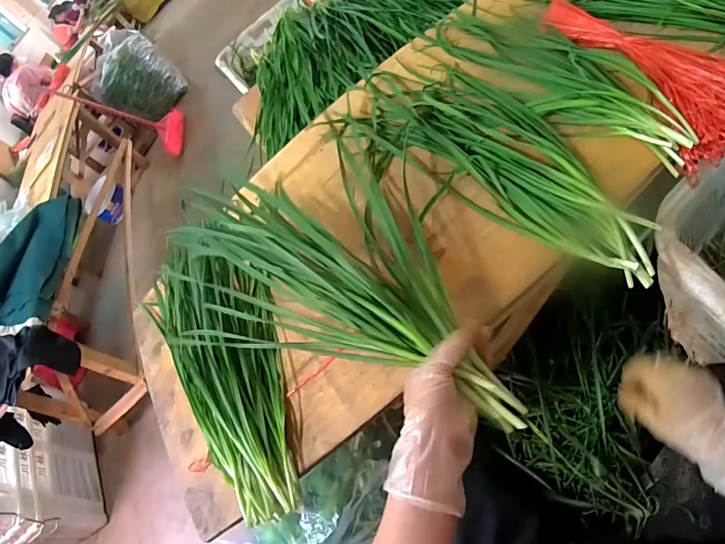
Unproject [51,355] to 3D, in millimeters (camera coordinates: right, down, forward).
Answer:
(-826, 210, 998)

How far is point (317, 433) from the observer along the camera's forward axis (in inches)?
19.55

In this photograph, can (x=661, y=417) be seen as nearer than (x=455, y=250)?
Yes

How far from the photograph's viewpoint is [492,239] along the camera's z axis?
49.0cm

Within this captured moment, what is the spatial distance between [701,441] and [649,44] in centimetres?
48.5

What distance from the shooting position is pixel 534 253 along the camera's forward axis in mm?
460

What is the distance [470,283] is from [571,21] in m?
0.410

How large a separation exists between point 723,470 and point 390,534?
28.9 cm

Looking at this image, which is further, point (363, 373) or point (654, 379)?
point (363, 373)

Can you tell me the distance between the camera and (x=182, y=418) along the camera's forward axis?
0.606m

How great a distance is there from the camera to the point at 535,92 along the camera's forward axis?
0.529 m

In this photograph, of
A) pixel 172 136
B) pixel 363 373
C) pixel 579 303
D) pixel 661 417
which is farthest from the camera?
pixel 172 136

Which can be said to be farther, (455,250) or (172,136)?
(172,136)

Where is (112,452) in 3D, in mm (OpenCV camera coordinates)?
(-1014, 706, 1545)

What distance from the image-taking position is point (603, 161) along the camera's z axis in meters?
0.458

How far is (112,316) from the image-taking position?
1.749m

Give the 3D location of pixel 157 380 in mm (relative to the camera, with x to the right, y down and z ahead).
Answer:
(-325, 166, 660)

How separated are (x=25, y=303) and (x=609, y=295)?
58.57 inches

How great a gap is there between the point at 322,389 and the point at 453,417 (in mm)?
197

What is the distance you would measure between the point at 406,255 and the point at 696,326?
1.298 feet

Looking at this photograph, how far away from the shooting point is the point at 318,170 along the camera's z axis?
0.657 meters

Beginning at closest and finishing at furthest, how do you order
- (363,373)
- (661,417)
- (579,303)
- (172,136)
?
1. (661,417)
2. (363,373)
3. (579,303)
4. (172,136)

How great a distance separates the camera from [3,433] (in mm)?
1043
